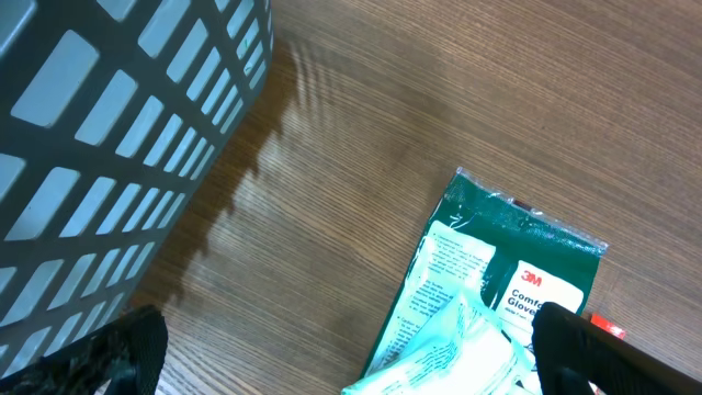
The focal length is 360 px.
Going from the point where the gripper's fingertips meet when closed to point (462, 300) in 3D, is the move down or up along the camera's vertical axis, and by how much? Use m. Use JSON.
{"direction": "down", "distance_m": 0.036}

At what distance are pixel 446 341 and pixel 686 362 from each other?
0.210 meters

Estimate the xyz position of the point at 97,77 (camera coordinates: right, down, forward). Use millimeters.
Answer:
(-78, -37, 107)

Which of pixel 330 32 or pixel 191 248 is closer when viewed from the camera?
pixel 191 248

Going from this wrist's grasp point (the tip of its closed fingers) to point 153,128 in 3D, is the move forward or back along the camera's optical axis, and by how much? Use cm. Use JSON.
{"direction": "forward", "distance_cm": 5.6}

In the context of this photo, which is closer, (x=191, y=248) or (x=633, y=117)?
(x=191, y=248)

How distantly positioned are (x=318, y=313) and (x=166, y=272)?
121mm

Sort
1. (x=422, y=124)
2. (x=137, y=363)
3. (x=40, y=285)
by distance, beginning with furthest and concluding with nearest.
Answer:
(x=422, y=124)
(x=40, y=285)
(x=137, y=363)

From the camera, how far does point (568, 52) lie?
309mm

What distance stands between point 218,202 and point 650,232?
0.355 meters

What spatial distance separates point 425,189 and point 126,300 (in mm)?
229

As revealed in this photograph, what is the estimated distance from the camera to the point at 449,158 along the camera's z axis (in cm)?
29.3

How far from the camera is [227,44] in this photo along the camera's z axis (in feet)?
0.579

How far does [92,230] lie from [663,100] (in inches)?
16.72

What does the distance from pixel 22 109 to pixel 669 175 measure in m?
0.412

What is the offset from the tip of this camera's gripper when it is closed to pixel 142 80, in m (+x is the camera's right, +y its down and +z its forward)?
(-0.075, -0.076, 0.032)

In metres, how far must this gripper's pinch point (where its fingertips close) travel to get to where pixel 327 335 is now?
0.192

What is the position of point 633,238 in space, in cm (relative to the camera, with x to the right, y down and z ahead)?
(23.3, 3.4, 29.2)

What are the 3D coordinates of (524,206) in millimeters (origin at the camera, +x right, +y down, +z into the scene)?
(140, 7, 289)

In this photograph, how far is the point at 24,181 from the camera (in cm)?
10.3

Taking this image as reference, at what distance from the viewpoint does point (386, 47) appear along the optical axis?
303 mm

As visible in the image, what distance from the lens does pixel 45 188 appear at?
11.1 cm

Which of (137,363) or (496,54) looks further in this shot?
(496,54)

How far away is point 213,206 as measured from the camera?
280 mm

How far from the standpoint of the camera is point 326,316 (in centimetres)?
27.4

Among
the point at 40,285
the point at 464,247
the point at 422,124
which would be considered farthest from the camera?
the point at 422,124

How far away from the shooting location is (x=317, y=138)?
29.0cm
